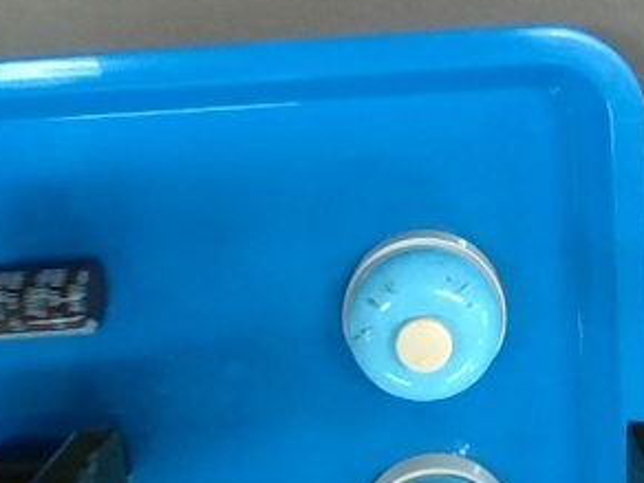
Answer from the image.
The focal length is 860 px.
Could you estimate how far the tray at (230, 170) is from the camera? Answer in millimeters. 350mm
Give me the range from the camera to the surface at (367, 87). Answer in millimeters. 321mm
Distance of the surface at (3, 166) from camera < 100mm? no
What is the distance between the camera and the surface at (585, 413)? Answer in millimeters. 350mm
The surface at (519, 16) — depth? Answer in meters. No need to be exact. 0.32m
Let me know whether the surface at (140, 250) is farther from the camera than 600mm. no
